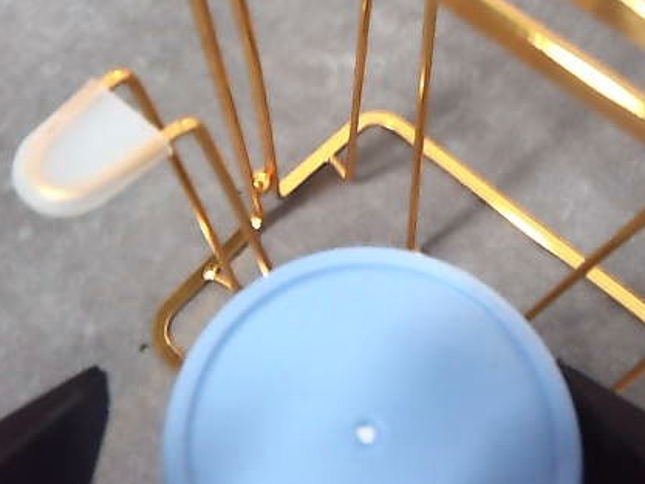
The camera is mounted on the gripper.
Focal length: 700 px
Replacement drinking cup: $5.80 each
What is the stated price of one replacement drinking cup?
The stated price is $5.80 each.

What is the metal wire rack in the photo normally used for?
A rack of this kind is normally used for holding items such as cups.

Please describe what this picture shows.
The picture shows a round, light blue object resembling an upturned cup between dark gripper fingers, beside a gold wire rack on a grey surface.

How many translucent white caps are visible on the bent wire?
There is one translucent white cap visible.

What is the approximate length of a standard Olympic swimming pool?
A standard Olympic swimming pool is 50 metres long.

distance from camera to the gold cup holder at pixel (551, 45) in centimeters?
8.7

